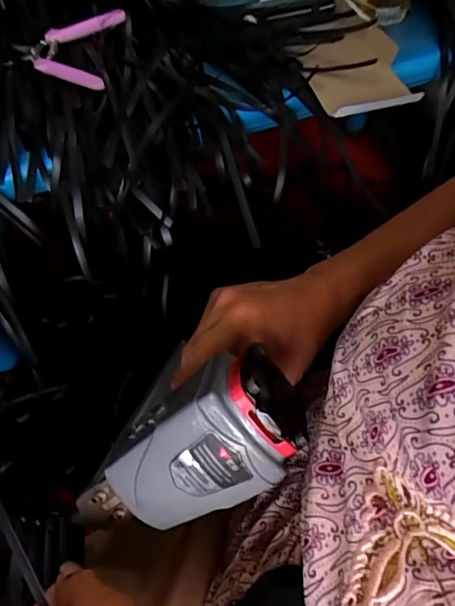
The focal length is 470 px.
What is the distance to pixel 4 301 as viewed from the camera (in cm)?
48.7

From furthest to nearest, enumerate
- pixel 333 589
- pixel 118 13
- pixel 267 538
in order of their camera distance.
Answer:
pixel 118 13
pixel 267 538
pixel 333 589

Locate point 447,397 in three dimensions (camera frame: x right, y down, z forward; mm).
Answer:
(78, 34, 167)

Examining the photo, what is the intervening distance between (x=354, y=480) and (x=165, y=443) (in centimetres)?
9.1

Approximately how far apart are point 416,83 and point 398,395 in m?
0.516

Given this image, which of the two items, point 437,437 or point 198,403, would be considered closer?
point 437,437

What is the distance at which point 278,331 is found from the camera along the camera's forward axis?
301 mm

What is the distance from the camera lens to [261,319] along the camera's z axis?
298 millimetres

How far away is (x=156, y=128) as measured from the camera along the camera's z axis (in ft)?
1.545

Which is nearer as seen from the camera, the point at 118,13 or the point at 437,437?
the point at 437,437

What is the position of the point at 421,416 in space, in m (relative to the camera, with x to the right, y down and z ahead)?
(0.072, 0.042, 0.173)

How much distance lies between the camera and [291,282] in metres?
0.342

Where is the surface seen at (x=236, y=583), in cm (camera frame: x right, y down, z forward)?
(0.5, 15.8, 26.2)

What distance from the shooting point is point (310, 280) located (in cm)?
34.2

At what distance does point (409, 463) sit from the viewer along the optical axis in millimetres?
178

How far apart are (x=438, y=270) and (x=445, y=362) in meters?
0.057

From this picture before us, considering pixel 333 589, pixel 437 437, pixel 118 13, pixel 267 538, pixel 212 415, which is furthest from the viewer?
pixel 118 13

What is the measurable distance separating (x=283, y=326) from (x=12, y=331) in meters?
0.313

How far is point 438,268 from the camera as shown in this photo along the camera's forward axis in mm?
215

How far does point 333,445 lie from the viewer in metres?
0.221

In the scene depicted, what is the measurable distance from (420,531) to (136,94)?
0.475 m

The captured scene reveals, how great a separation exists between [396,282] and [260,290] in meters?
0.113

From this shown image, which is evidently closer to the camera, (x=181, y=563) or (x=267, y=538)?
(x=267, y=538)
